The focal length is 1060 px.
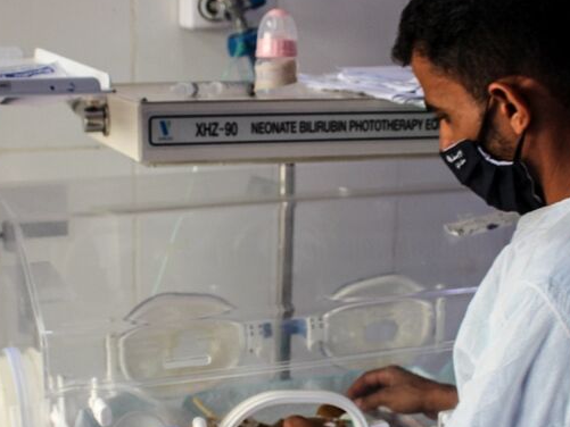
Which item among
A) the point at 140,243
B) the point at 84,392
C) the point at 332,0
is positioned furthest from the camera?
the point at 332,0

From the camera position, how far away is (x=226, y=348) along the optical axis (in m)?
1.54

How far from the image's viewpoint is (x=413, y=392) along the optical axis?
1.57 meters

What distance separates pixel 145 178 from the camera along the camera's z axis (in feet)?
6.78

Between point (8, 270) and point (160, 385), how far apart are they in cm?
37

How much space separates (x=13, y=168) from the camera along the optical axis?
77.7 inches

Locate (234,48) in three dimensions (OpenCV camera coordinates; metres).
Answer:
(-0.09, -0.31, 2.02)

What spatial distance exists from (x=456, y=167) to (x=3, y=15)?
1061 mm

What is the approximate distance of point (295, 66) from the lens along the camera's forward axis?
1625 millimetres

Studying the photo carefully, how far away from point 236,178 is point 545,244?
45.6 inches

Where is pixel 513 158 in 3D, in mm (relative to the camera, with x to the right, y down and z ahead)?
(237, -57, 1097)

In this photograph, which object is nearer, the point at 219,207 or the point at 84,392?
the point at 84,392

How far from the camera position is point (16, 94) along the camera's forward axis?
1287mm

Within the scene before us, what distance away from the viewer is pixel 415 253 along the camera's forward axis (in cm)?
187

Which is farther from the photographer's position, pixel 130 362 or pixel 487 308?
pixel 130 362

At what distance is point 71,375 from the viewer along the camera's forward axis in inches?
54.0

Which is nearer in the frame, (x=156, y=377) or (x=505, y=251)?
(x=505, y=251)

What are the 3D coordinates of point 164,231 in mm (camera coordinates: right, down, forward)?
(-211, 31, 1858)

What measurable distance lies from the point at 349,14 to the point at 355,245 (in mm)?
559

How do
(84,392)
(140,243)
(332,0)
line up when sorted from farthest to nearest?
(332,0), (140,243), (84,392)

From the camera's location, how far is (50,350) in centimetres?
135

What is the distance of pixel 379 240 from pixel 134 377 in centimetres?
64

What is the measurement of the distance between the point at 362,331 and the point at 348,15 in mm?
796
